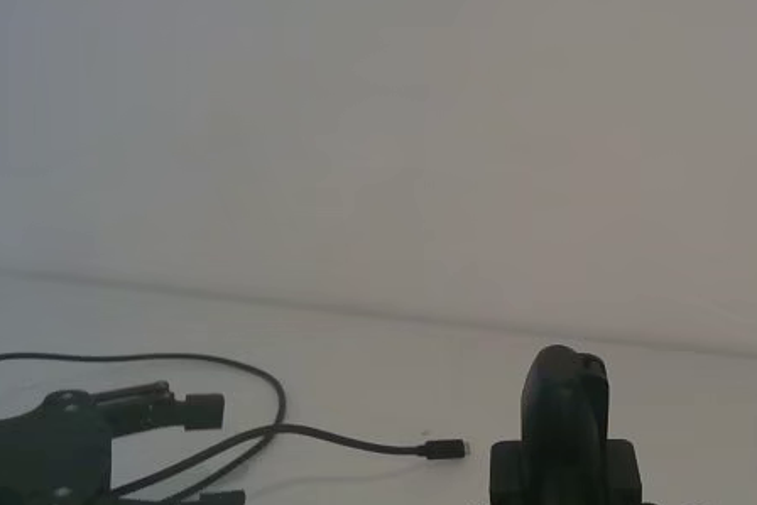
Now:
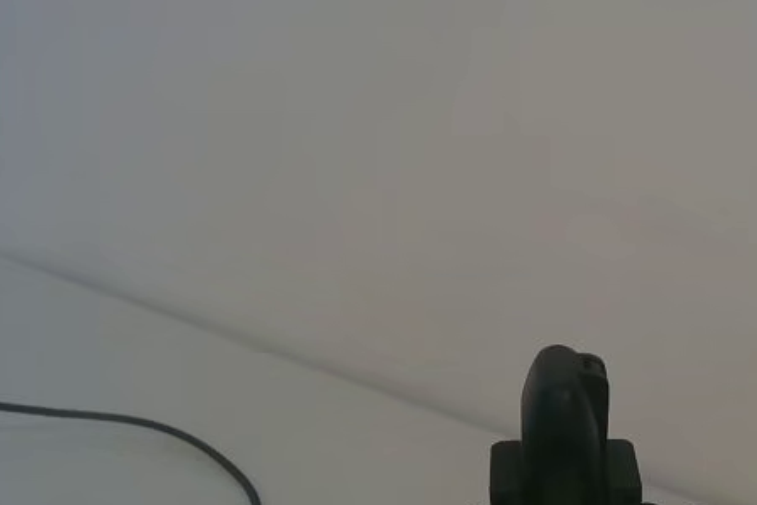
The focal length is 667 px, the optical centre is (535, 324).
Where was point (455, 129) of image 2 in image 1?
[374, 103]
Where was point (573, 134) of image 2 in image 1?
[456, 94]
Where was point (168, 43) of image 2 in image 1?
[142, 69]
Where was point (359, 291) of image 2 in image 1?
[318, 237]
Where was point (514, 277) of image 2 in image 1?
[432, 204]
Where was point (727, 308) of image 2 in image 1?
[578, 197]
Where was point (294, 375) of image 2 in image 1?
[278, 310]
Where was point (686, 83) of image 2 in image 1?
[522, 49]
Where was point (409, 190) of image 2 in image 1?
[347, 152]
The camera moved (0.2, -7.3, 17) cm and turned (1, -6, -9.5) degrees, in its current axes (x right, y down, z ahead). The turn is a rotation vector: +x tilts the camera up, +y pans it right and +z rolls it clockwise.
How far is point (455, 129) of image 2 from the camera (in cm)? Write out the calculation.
Match in image 1: (374, 103)
Lens distortion: small
With the camera's turn undone = (374, 103) rotated by (-1, 6, 9.5) degrees = (483, 102)
Parallax in x = 483 - 455 = 28 px
Pixels from centre = 483 - 535 = -52 px
Depth = (focal length * move right - pixels from centre * move ahead) / parallax = (667 * 0.2 - (-52) * 17) / 28 = (133.4 - (-884)) / 28 = 1017.4 / 28 = 36.3 cm
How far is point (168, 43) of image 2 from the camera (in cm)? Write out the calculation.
Match in image 1: (142, 69)
Lens distortion: small
With the camera's turn undone = (142, 69) rotated by (-1, 6, 9.5) degrees = (276, 42)
Parallax in x = 276 - 168 = 108 px
Pixels from centre = 276 - 535 = -259 px
Depth = (focal length * move right - pixels from centre * move ahead) / parallax = (667 * 0.2 - (-259) * 17) / 108 = (133.4 - (-4403)) / 108 = 4536.4 / 108 = 42.0 cm
